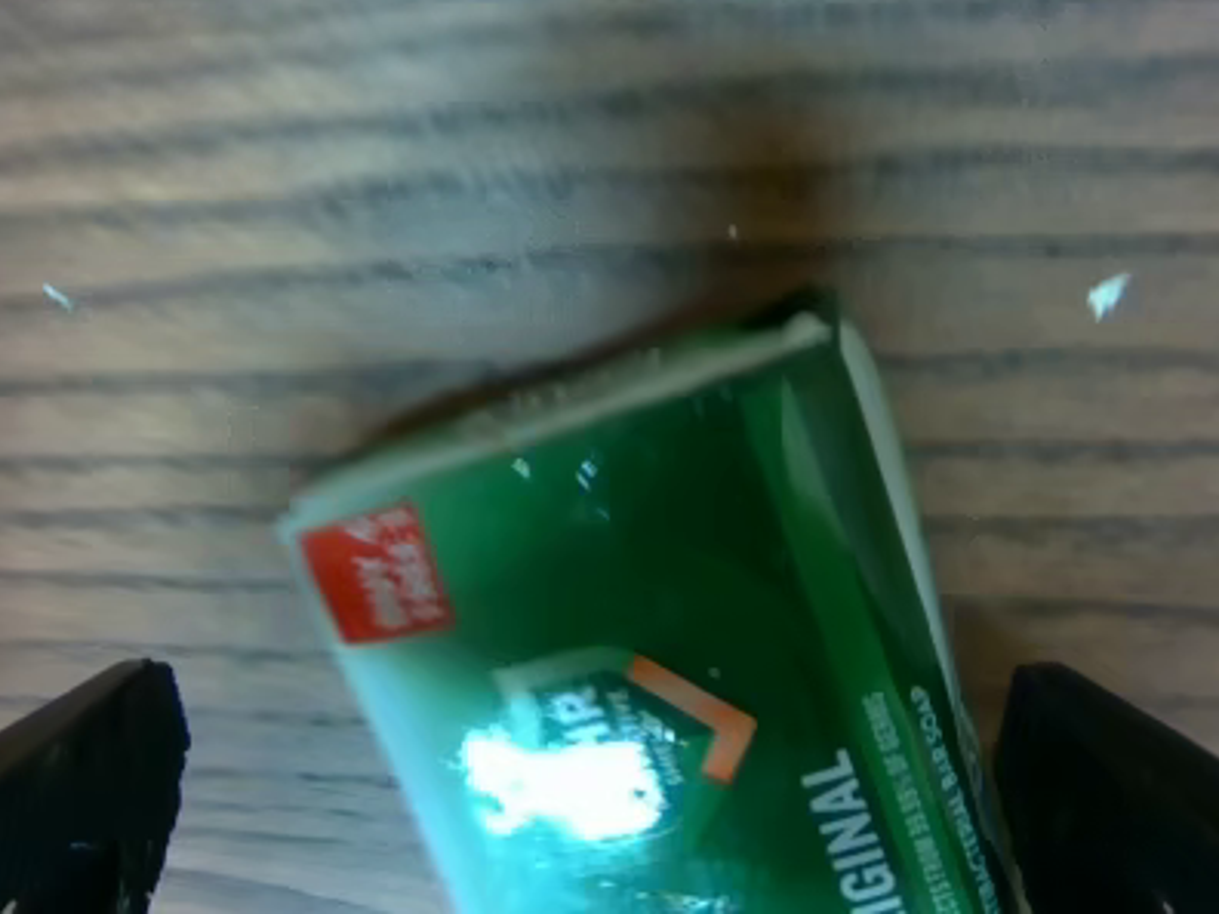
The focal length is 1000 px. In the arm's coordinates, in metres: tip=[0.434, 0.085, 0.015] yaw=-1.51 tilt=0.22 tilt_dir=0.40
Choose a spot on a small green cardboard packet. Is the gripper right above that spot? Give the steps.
Small green cardboard packet: at (614, 580)
Going straight down, the gripper lands at: (574, 722)
Offset right in the picture ≈ 0.004 m
Offset up in the picture ≈ 0.018 m
Picture right, in the arm's axes = (cos(yaw), sin(yaw)) = (cos(-1.51), sin(-1.51)) = (0.061, -0.998)
Picture up, in the arm's axes = (-sin(yaw), cos(yaw)) = (0.998, 0.061)
Move = offset right × picture right + offset up × picture up = 0.004 × (0.061, -0.998) + 0.018 × (0.998, 0.061) = (0.018, -0.003) m
Goal = tip + move = (0.434, 0.085) + (0.018, -0.003) = (0.452, 0.082) m
Length of the move = √(0.018² + (-0.003)²) = 0.018 m
Lined up (within 0.02 m)? 0.018 < 0.02, so yes
